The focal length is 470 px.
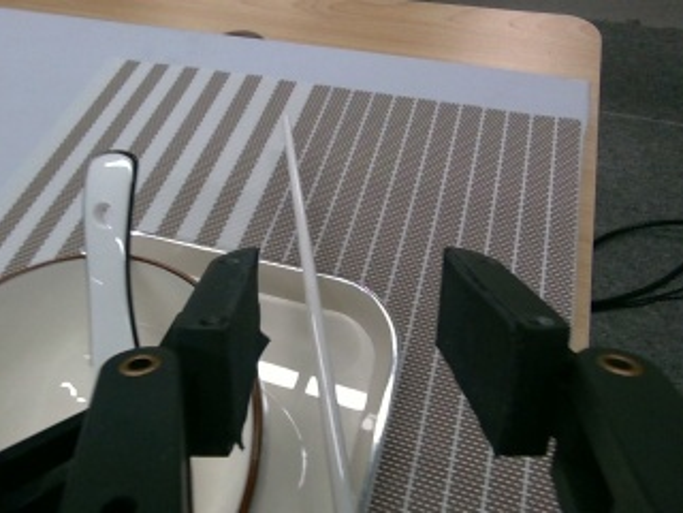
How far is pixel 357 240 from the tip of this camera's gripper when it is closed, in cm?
11.3

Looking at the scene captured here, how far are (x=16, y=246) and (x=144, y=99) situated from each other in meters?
0.12

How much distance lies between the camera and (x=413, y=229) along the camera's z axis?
22.7cm

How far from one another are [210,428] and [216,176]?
0.19 metres

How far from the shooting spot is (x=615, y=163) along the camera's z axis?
1110mm

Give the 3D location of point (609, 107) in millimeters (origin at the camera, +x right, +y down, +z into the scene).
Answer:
(670, -373, 1203)

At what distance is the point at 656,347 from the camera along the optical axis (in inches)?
34.68

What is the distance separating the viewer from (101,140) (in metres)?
0.27

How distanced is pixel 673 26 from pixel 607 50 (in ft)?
0.69

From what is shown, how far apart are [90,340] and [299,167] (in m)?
0.14

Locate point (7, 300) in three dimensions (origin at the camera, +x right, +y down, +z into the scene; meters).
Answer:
(-0.107, 0.014, 0.141)

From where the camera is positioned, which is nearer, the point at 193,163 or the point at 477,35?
the point at 193,163

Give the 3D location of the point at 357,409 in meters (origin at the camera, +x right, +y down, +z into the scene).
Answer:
(0.006, 0.059, 0.180)

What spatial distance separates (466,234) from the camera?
0.22 m

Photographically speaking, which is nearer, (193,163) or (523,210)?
(523,210)

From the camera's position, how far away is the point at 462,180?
241 mm

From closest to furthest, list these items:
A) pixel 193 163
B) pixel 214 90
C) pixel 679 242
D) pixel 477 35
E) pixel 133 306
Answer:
pixel 133 306
pixel 193 163
pixel 214 90
pixel 477 35
pixel 679 242

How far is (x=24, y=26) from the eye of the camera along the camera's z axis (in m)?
0.34

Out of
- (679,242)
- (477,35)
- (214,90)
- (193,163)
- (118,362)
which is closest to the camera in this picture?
(118,362)

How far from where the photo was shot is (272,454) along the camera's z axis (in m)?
0.17

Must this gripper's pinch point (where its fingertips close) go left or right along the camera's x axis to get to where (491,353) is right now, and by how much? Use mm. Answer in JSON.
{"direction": "right", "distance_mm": 24}

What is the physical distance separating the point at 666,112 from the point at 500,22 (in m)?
1.10

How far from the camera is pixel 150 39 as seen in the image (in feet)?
1.05

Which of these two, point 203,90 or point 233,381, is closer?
point 233,381

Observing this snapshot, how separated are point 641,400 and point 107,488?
0.07 m

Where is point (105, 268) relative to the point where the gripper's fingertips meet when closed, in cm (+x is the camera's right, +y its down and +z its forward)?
(-7.5, -0.3, 2.6)

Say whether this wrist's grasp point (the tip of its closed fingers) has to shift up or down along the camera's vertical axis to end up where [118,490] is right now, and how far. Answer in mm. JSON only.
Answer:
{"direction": "down", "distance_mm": 18}
